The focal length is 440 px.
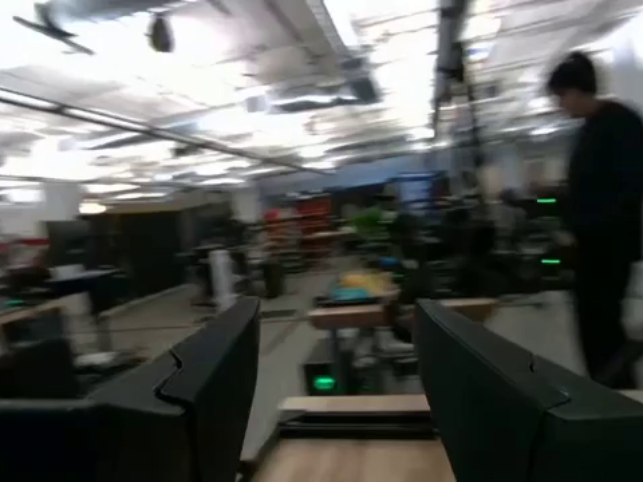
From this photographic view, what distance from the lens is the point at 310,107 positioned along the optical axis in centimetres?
595.9

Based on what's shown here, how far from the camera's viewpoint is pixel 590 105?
6.384 feet

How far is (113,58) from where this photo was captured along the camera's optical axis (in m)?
4.154

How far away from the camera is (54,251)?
4196 mm

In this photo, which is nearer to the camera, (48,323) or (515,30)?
(48,323)

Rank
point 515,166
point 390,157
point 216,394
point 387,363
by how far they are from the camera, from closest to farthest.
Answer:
point 216,394, point 387,363, point 515,166, point 390,157

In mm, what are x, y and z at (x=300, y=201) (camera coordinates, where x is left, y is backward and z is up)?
(300, -6110, 555)

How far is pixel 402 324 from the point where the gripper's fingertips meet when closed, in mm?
1748

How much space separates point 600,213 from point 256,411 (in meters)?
2.387

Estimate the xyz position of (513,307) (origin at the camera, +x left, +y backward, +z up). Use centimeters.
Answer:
(-207.4, -475.9, -71.8)

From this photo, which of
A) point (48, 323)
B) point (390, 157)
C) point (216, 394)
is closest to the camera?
point (216, 394)

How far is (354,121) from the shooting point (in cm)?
599.9

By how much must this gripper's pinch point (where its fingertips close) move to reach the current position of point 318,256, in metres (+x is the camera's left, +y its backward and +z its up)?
(0.061, -6.003, -0.196)

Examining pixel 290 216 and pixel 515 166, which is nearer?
pixel 515 166

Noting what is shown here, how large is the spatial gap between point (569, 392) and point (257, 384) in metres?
3.637

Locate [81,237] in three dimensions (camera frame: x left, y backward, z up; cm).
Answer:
(249.3, -437.5, 3.6)

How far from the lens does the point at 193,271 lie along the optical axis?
6.280m

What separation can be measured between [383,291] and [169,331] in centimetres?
397.7

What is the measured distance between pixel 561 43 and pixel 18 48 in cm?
531.4

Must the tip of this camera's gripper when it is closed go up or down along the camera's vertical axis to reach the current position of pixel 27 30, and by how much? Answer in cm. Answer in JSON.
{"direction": "up", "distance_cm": 177.4}

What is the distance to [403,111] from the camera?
5.928 metres

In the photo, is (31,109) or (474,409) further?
(31,109)

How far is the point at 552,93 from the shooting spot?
204.5cm

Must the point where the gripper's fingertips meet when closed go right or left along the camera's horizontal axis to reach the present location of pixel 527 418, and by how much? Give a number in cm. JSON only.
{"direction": "right", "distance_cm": 2.4}

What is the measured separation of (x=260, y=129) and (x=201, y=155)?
3.030 ft

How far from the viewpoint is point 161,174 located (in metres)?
6.135

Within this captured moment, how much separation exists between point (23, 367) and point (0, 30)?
271.9cm
